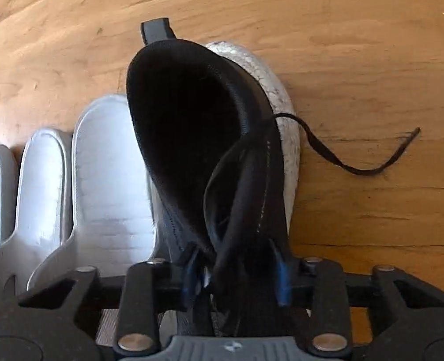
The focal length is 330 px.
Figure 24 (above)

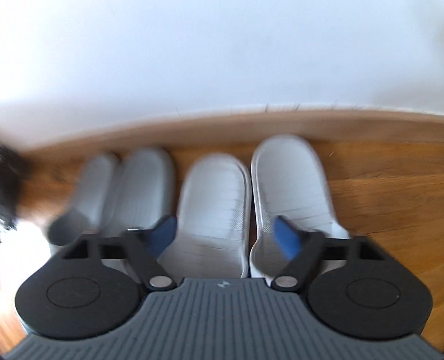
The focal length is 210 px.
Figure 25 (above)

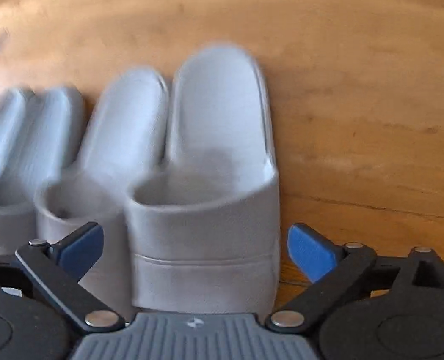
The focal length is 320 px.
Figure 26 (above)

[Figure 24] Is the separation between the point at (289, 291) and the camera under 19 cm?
Yes.
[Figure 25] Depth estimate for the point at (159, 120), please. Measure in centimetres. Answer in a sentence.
From where the picture was taken, the point at (159, 120) is about 45.7 cm away.
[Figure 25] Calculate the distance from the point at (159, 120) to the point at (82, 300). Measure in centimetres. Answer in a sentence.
Going straight from the point at (159, 120) to the point at (82, 300) covers 45.6 cm.
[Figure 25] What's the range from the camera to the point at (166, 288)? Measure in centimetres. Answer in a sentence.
Looking through the camera, the point at (166, 288) is about 6.0 cm away.
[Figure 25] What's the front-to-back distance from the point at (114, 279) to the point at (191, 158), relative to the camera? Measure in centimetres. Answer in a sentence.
From the camera, the point at (191, 158) is more distant than the point at (114, 279) by 46.1 cm.
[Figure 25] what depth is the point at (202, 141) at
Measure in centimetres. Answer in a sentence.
The distance from the camera to the point at (202, 141) is 49.3 cm.
